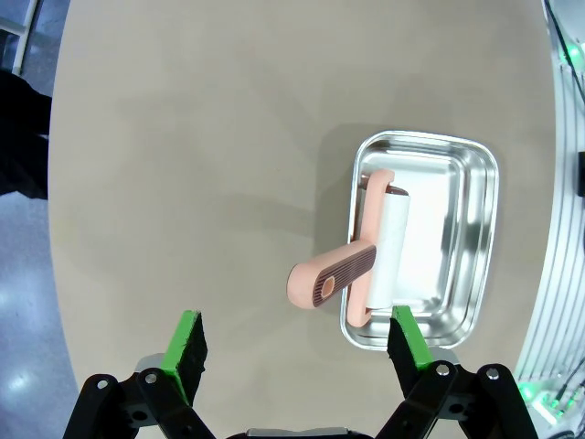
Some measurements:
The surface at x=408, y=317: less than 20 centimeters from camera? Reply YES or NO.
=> YES
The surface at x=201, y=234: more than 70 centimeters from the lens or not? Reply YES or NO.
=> NO
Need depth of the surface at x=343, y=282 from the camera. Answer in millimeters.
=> Close to 189 millimeters.
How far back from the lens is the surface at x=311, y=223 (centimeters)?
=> About 31.2 centimeters from the camera.
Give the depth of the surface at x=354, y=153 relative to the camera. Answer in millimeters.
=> Looks like 300 millimeters.
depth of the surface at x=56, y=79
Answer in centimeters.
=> 30.4 centimeters from the camera.
